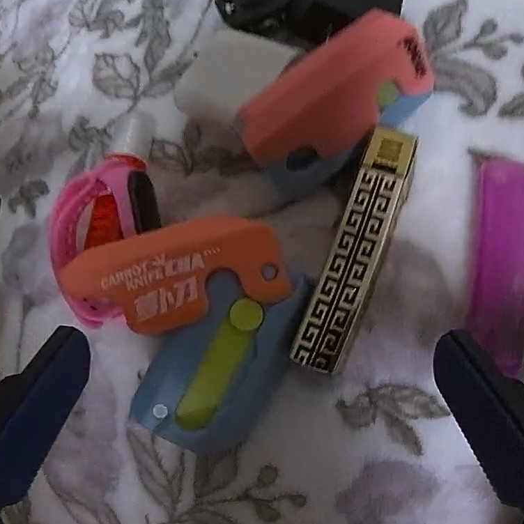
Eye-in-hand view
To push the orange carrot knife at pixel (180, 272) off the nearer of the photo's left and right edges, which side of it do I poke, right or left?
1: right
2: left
1
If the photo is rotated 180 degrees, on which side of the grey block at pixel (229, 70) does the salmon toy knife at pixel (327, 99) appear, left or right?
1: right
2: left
2
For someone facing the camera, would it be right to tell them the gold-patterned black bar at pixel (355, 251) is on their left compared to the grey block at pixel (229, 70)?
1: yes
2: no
1
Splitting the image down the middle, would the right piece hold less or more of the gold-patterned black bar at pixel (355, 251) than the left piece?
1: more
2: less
1
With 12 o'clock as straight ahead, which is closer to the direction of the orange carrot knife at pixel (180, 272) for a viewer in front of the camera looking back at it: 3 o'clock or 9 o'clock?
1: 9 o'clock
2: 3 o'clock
2
